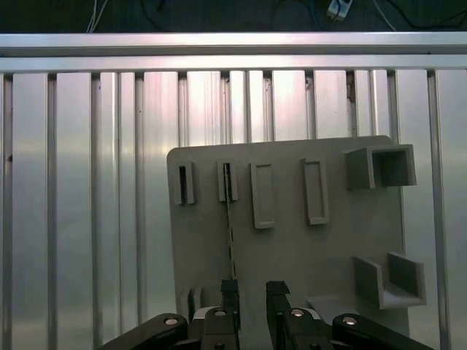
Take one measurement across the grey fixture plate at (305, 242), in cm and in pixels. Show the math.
Actual size ≈ 20.6 cm
Opposite edges: (173, 251), (402, 237)
Size in pixels = √((402 - 173)² + (251 - 237)²) = 229 px
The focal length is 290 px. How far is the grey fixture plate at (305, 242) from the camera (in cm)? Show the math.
Depth = focal length × actual size / size in pixels = 290 × 20.6 / 229 = 26.1 cm
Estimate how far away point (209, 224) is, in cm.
25.5
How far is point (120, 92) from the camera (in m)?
0.27
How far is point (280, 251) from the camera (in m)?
0.26
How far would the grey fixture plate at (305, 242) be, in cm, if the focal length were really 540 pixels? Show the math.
Depth = focal length × actual size / size in pixels = 540 × 20.6 / 229 = 48.6 cm
